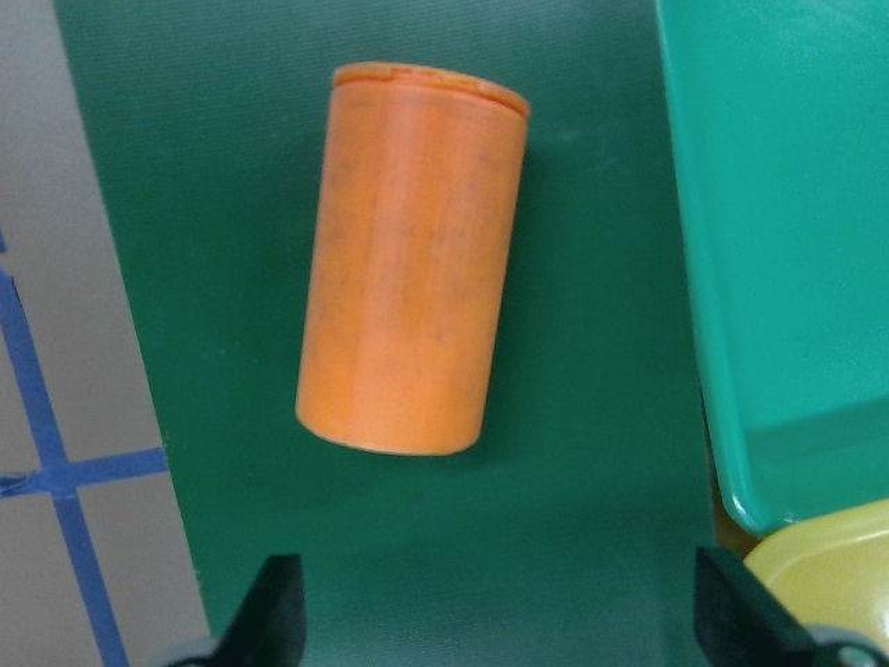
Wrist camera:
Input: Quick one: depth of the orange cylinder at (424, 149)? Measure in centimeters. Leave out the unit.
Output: 13.2
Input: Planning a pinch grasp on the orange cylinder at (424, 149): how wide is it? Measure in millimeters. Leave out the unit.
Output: 44
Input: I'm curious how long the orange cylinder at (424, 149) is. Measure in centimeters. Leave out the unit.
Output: 8.1
